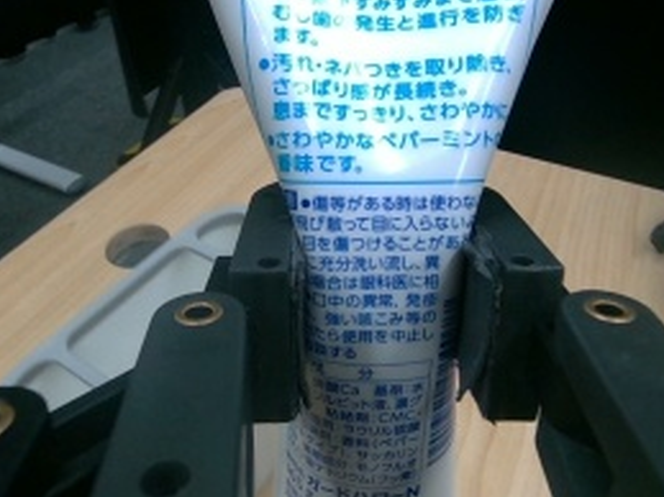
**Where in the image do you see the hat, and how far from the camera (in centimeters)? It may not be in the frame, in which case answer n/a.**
n/a

**Point to the tube, then give the depth in centimeters. It may not be in the frame, in which case answer n/a.**
(380, 157), 8.5 centimetres

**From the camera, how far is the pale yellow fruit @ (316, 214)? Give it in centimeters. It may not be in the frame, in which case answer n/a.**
n/a

